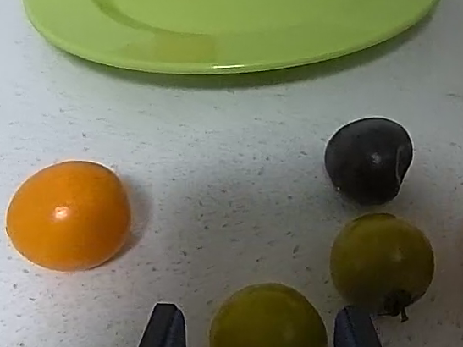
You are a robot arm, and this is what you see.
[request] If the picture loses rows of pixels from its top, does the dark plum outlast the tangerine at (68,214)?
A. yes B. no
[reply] B. no
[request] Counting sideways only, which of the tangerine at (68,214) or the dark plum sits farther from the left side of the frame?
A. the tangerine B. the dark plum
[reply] B. the dark plum
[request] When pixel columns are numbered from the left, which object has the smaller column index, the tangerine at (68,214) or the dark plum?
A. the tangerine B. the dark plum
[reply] A. the tangerine
